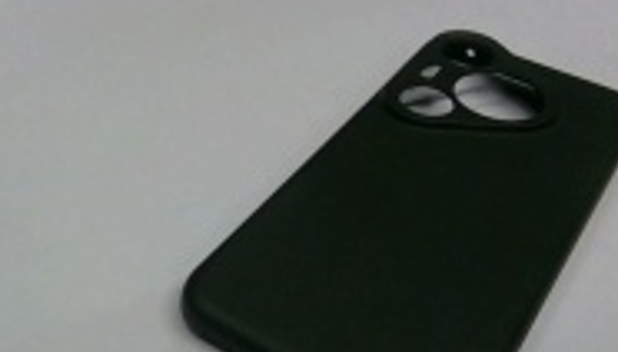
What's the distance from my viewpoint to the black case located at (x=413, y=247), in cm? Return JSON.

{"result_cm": 19.8}

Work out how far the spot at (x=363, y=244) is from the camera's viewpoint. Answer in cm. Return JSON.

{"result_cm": 19.8}

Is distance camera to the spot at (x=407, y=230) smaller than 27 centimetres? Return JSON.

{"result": true}

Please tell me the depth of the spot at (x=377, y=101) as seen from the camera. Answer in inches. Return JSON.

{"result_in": 9.8}

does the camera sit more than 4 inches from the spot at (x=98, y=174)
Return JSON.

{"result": true}

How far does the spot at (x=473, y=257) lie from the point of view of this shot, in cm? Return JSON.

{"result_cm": 19.8}

